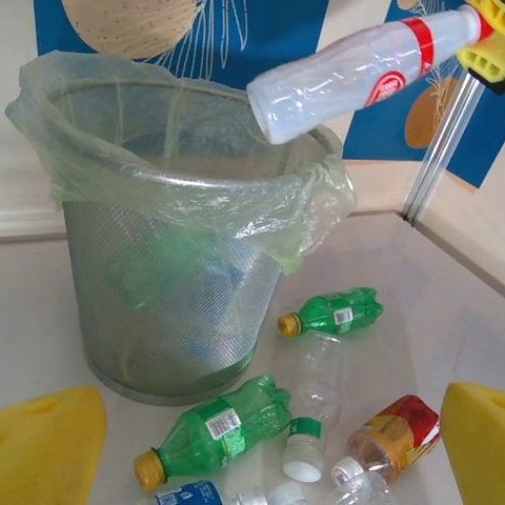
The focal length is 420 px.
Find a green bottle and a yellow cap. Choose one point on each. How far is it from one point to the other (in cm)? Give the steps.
Green bottle: pixel (221, 428), depth ≈ 37.6 cm
Yellow cap: pixel (149, 470), depth ≈ 34.8 cm
Gap in the image plane ≈ 6.3 cm
Depth gap = 37.6 − 34.8 = 2.8 cm
Straight-line distance = √(gap in the image plane² + depth gap²) = √(6.3² + 2.8²) = 6.9 cm
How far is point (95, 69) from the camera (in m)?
0.415
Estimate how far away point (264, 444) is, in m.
0.434
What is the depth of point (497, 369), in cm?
61.5
